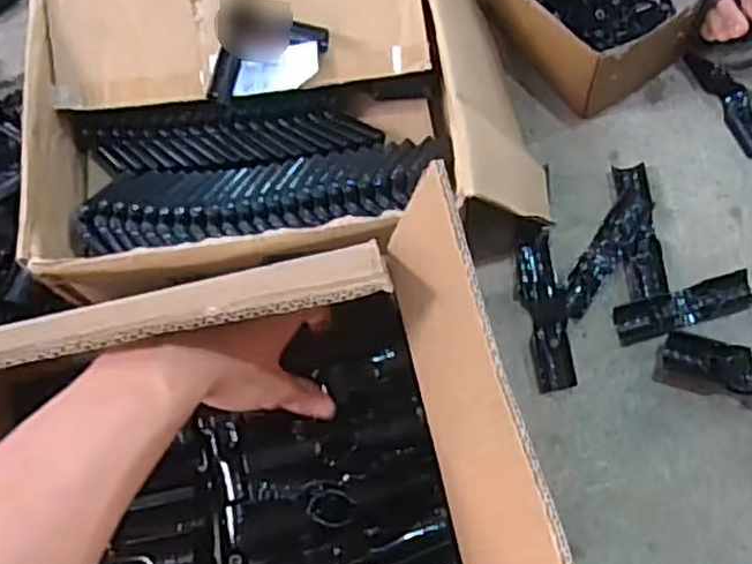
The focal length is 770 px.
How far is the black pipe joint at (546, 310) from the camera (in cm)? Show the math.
Edge pixels: (527, 238), (564, 390)
True size: about 13.6 cm
Size in pixels = sqrt((564 - 527)^2 + (390 - 238)^2) = 156 px
Distance from the camera = focal length * true size / size in pixels = 770 * 13.6 / 156 = 67.1 cm
